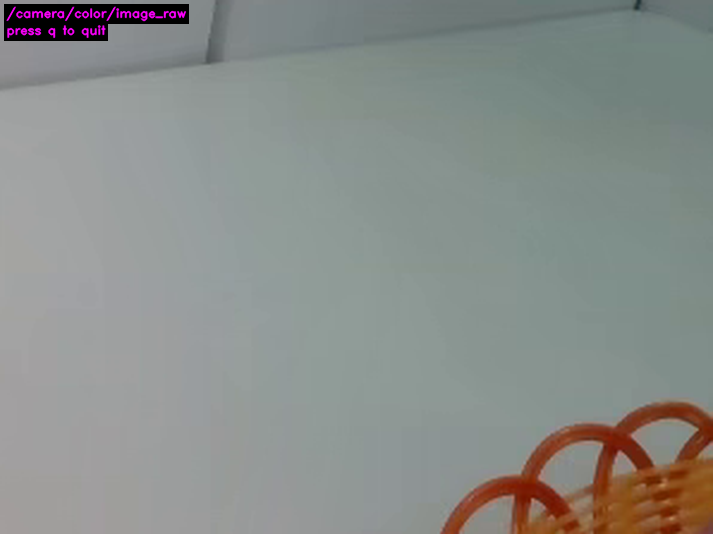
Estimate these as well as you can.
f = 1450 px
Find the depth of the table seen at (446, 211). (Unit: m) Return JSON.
{"result_m": 0.53}
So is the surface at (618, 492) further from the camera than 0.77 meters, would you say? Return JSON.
{"result": false}
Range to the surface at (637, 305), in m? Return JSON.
{"result_m": 0.49}
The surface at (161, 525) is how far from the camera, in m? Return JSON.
{"result_m": 0.33}
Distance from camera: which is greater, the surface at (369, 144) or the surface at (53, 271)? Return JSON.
{"result": "surface at (369, 144)"}
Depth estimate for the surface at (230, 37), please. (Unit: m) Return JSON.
{"result_m": 0.64}
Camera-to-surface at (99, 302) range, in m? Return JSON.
{"result_m": 0.42}
